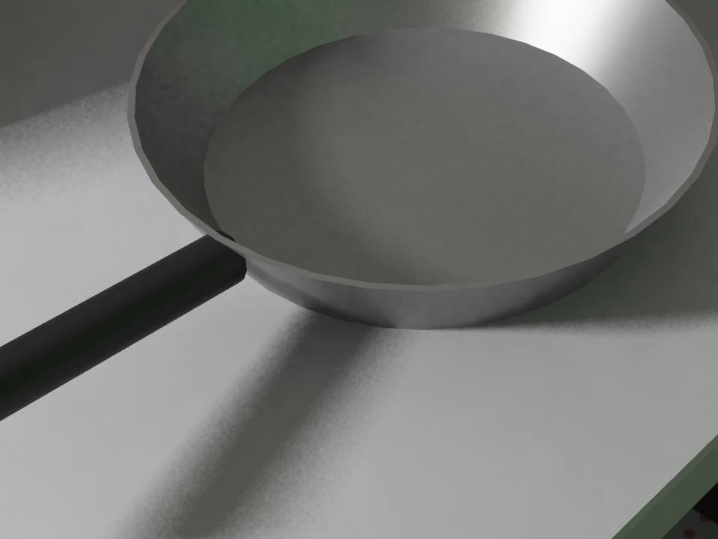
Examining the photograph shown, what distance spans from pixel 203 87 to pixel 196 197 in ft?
0.218

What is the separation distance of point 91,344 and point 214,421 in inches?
2.54

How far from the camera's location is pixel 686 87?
70.8 cm

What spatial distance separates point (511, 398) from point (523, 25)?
21.7 cm

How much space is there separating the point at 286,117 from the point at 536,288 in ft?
0.552

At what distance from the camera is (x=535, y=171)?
28.24 inches

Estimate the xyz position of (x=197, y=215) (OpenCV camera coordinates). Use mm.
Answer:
(-63, -21, 670)

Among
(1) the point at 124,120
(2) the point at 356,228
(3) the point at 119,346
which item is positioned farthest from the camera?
(1) the point at 124,120

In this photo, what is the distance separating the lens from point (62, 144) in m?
0.746

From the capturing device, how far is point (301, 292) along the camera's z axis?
0.645 m

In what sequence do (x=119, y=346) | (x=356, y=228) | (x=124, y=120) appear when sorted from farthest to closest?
(x=124, y=120)
(x=356, y=228)
(x=119, y=346)

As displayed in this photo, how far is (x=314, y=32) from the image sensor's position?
2.566 ft

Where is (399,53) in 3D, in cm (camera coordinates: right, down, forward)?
(1.8, -9.8, 77.8)

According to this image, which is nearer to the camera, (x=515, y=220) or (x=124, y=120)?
(x=515, y=220)

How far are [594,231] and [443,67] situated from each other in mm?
124

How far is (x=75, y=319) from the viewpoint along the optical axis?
0.589 m

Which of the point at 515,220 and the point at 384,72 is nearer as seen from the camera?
the point at 515,220

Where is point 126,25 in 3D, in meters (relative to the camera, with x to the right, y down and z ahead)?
(-0.109, -0.114, 0.807)

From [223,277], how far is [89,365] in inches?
2.57

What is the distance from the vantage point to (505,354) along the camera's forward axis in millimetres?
649

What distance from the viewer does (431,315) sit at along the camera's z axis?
640 millimetres

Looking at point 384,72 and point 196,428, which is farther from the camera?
point 384,72

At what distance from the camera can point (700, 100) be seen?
27.33 inches
